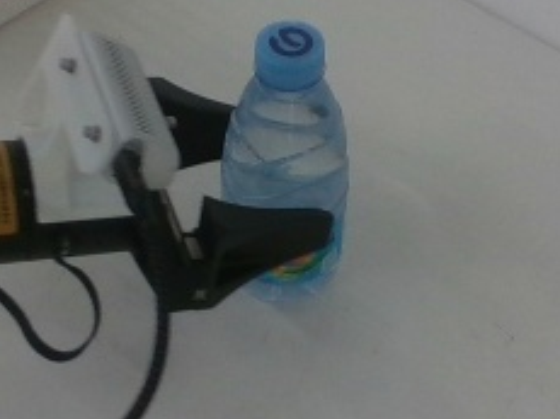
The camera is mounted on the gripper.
Note to self: check how much farther the point at (486, 117) is from the camera than the point at (71, 267). Give it in centimetres. Return JSON.
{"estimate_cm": 9.8}
quick check: the point at (364, 228) or the point at (35, 129) closer to cam? Return JSON.
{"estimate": "point at (35, 129)"}
For this image, determine the depth of the point at (221, 403). Give it in centimetres. Return JSON.
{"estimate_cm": 55.2}
Estimate how far from the lens the point at (120, 386) is. Give it in centimetres. Return JSON.
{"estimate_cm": 55.6}
what's the real distance the point at (166, 90) to the point at (364, 228)
Give it in centimetres. Return JSON.
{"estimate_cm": 15.9}
